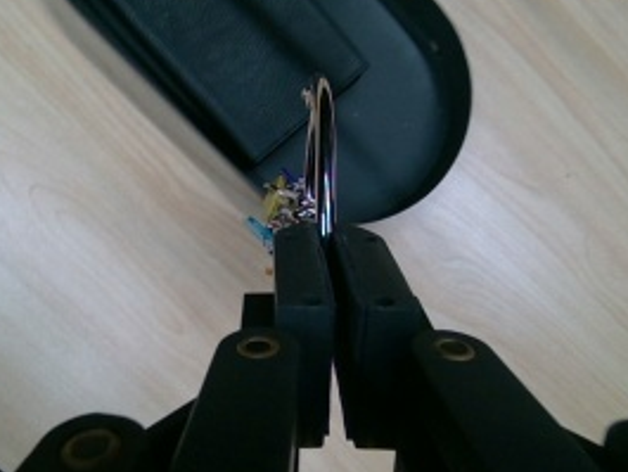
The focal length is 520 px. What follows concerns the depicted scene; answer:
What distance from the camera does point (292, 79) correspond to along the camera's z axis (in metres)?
0.306

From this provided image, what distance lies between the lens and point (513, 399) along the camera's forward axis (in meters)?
0.063

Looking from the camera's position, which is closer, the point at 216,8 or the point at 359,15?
the point at 216,8

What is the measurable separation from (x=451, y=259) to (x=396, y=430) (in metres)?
0.278

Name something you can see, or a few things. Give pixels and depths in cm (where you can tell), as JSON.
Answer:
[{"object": "charm", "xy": [283, 205]}, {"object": "ring", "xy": [323, 143]}, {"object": "tray", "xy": [425, 107], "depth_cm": 34.2}]

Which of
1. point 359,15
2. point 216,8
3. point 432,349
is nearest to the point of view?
point 432,349

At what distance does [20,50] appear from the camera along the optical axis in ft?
0.976

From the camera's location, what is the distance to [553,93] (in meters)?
0.361

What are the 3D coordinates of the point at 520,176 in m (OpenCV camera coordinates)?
(0.138, -0.040, 0.357)

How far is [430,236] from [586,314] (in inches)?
4.99

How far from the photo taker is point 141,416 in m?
0.312

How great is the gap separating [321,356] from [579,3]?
37.9 cm

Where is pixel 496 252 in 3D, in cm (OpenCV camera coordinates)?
(12.2, 1.1, 35.4)

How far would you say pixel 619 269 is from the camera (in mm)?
372

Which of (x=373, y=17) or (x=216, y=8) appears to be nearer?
(x=216, y=8)

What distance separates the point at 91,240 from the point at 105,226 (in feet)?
0.040

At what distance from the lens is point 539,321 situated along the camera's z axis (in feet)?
1.183

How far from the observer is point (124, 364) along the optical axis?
31.0 centimetres
